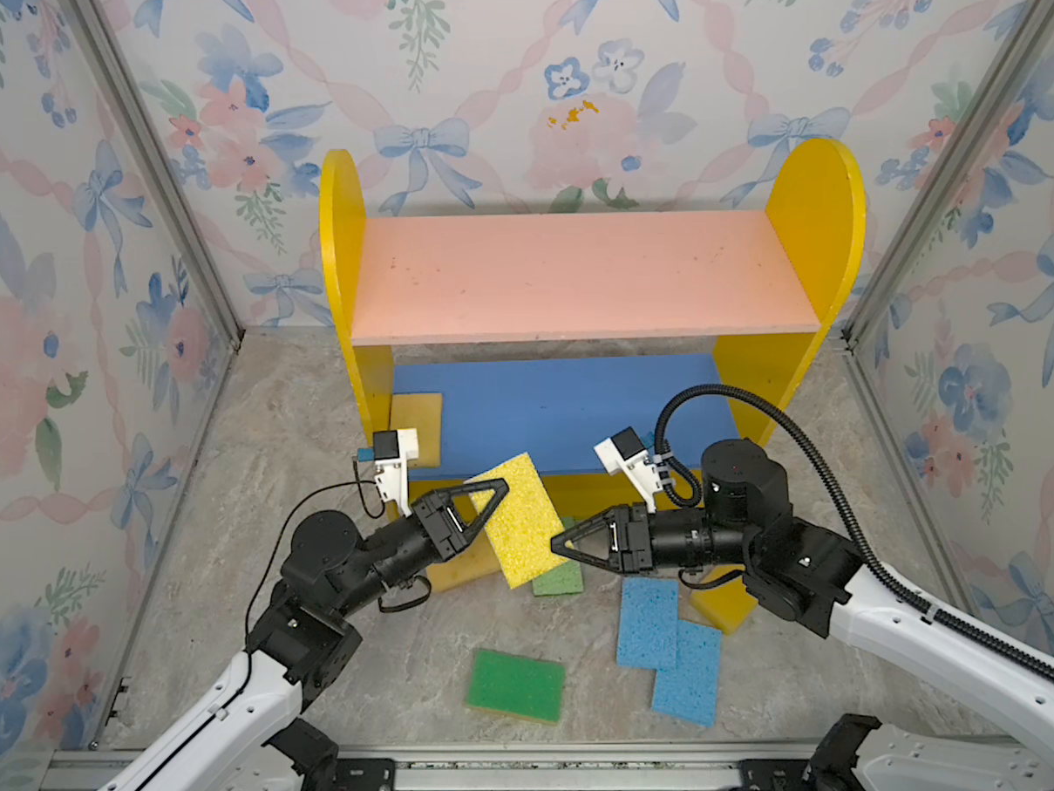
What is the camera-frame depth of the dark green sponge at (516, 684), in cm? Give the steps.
Edges: (470, 674), (563, 695)
Physical size ≈ 11.9 cm
Apparent size = √((563 − 470)² + (695 − 674)²) = 95 px
Focal length ≈ 650 px
Depth = focal length × physical size ÷ apparent size = 650 × 11.9 ÷ 95 = 81.4 cm
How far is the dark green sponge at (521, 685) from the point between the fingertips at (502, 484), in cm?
30.1
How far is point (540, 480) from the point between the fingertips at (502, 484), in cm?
4.1
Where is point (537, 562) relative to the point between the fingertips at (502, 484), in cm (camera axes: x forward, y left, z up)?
-3.0, -3.6, -7.5
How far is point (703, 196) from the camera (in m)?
1.052
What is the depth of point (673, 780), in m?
0.775
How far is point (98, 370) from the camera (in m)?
0.865
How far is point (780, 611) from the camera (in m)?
0.561
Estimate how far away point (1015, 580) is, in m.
0.881
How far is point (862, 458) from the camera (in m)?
1.061
